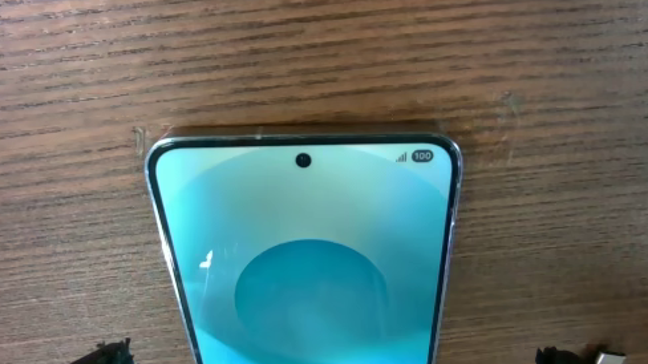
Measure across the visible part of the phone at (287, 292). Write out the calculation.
True size: about 7.1 cm
Edges: (175, 292), (444, 292)
Apparent size = 444 - 175 = 269 px
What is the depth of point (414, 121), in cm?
10.1
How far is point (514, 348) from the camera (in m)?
0.141
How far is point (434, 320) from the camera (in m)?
0.121
